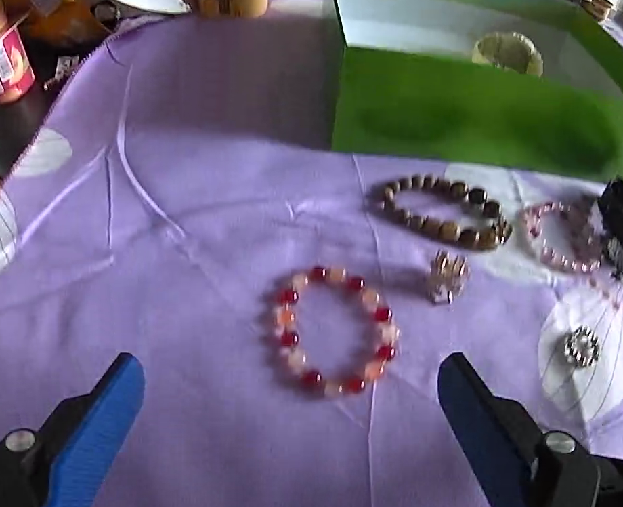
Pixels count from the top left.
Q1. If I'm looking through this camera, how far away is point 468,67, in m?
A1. 0.192 m

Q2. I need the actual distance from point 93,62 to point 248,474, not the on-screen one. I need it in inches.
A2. 12.9 in

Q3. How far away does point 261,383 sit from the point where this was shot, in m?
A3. 0.167 m

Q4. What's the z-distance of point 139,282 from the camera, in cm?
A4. 18.7 cm

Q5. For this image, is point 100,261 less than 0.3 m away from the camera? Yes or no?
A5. yes

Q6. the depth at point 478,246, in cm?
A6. 21.4 cm

